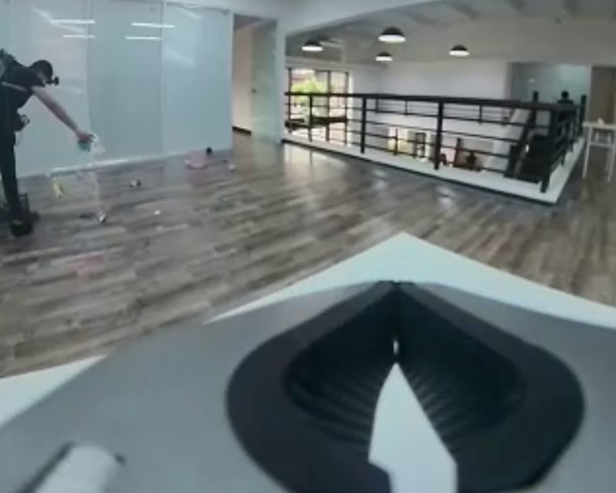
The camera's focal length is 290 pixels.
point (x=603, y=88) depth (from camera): 9.4 ft
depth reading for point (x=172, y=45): 11.3 ft
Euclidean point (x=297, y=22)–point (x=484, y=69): 10.4 ft
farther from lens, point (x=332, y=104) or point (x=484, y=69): point (x=332, y=104)
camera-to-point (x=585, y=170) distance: 8.8 ft
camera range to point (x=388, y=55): 13.4 ft
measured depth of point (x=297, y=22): 12.8 ft
